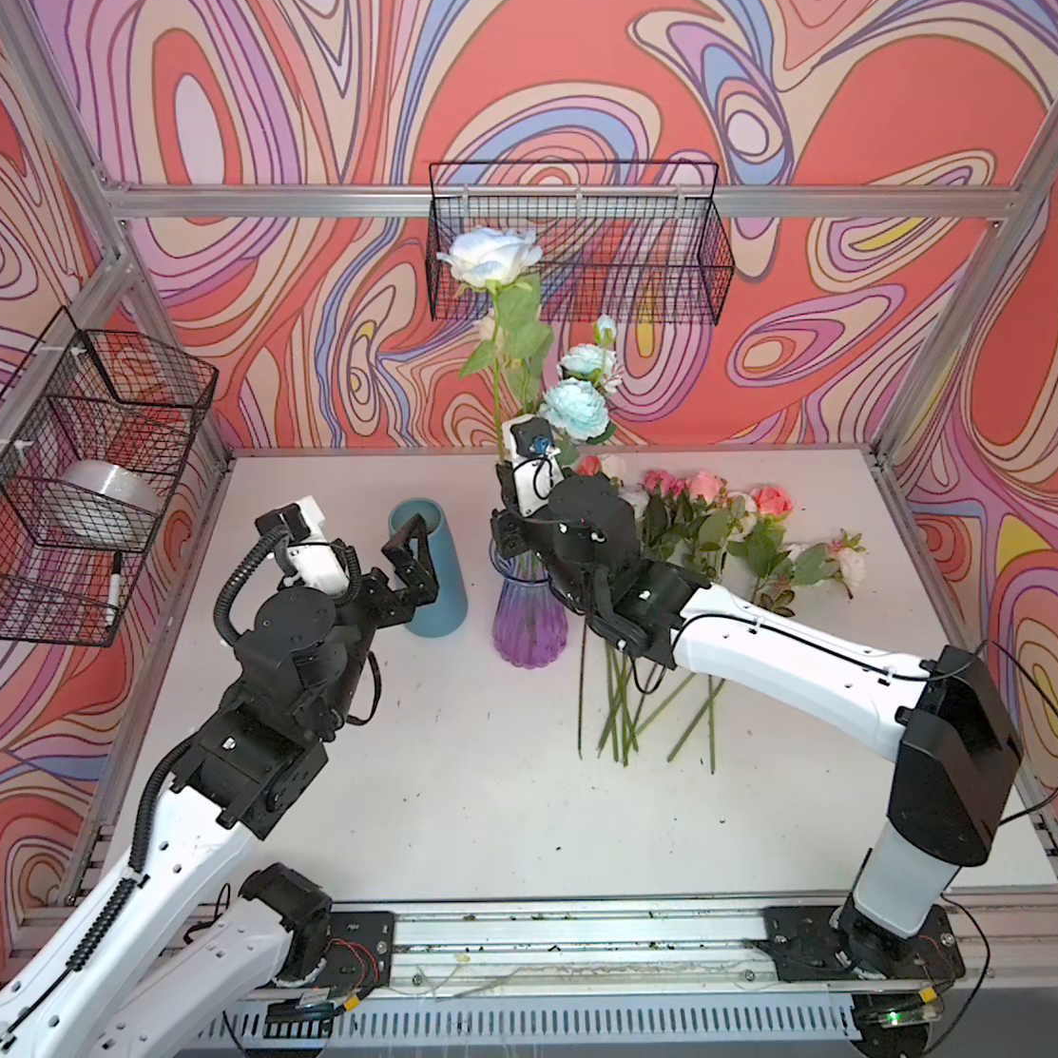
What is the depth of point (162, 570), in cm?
108.2
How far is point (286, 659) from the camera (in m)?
0.476
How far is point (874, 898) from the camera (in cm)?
62.8
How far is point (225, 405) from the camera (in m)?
1.186
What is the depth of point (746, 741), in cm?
90.4
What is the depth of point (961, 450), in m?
1.079
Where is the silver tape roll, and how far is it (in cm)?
(133, 488), 74.9 cm
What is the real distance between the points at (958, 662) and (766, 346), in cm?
76.3
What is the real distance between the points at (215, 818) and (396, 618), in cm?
21.2
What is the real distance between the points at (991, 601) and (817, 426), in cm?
41.0
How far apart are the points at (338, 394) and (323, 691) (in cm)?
75.7
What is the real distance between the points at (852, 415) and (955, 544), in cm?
28.9
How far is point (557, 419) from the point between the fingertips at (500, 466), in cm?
8.1
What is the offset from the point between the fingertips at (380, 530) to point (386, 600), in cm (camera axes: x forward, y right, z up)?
-8.7, 2.3, -5.9
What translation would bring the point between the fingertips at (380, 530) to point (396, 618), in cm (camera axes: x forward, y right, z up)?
-7.1, 2.9, -7.7
